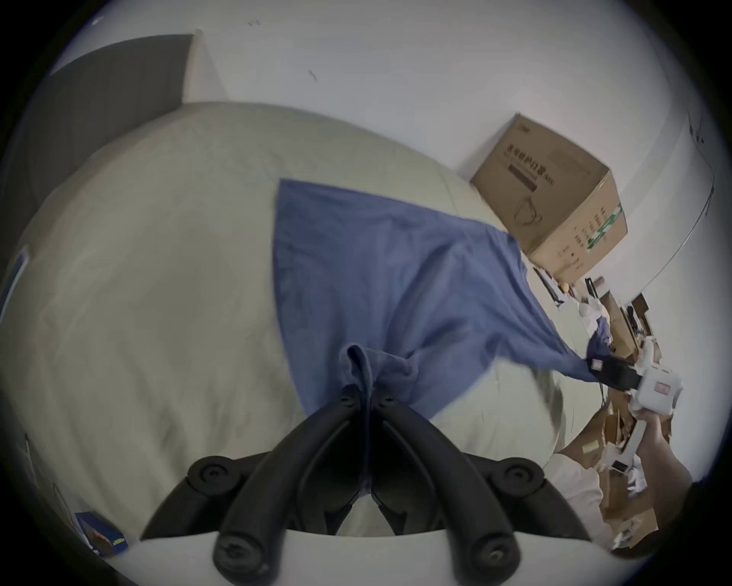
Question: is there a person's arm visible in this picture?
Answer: yes, an arm is visible at the right side holding a white device.

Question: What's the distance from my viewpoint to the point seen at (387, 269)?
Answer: 26.2 centimetres.

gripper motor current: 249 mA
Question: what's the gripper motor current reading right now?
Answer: the gripper motor current is 249 mA.

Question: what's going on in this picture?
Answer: a black two-fingered gripper pinches a blue cloth over a pale greenish surface while a person on the right holds another gripper-like device at the cloth's far end, with a cardboard box near the wall.

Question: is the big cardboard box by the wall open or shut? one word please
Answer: shut

